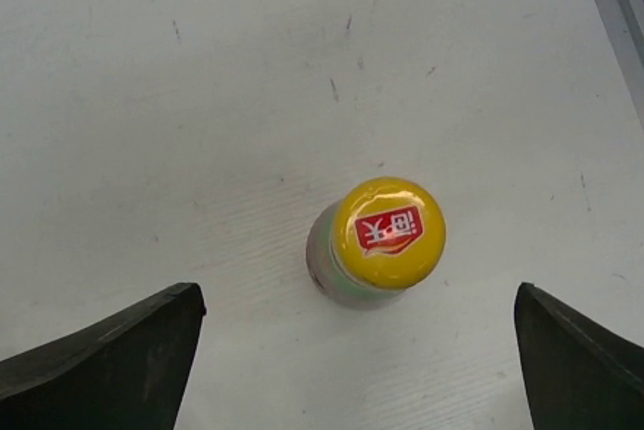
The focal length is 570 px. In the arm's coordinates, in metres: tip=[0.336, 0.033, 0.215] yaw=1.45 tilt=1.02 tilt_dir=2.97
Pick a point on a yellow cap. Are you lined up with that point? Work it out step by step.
Yellow cap: pixel (388, 232)
Spot straight below the gripper: (346, 307)
Gap right in the picture ≈ 0.009 m
Gap up in the picture ≈ 0.019 m
Picture right, in the arm's axes = (cos(yaw), sin(yaw)) = (cos(1.45), sin(1.45)) = (0.121, 0.993)
Picture up, in the arm's axes = (-sin(yaw), cos(yaw)) = (-0.993, 0.121)
Move = gap right * picture right + gap up * picture up = 0.009 * (0.121, 0.993) + 0.019 * (-0.993, 0.121) = (-0.018, 0.011) m
New position = tip + move = (0.336, 0.033) + (-0.018, 0.011) = (0.318, 0.044) m
Distance to move = sqrt((-0.018)^2 + 0.011^2) = 0.021 m
Lined up (within 0.02 m)? 0.021 >= 0.02, so no
